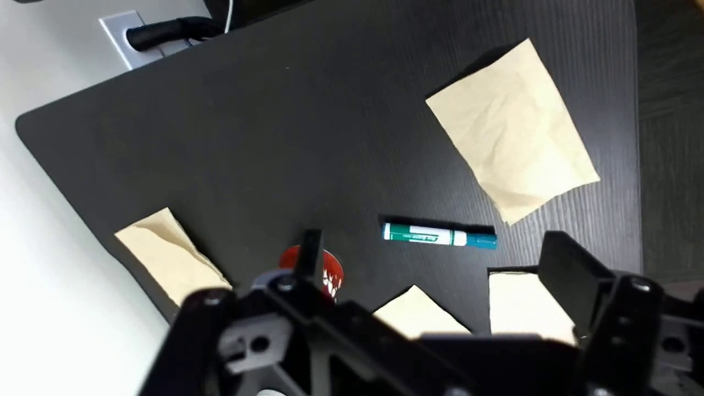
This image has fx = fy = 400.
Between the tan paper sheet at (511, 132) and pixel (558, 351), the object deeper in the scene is the tan paper sheet at (511, 132).
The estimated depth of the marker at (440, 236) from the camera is 0.47 m.
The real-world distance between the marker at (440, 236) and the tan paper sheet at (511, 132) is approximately 0.14 m.
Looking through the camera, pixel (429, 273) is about 0.52 m away.
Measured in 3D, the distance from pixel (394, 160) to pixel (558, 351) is 0.37 m.
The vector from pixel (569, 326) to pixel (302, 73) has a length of 0.46 m.
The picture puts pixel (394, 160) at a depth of 0.45 m.
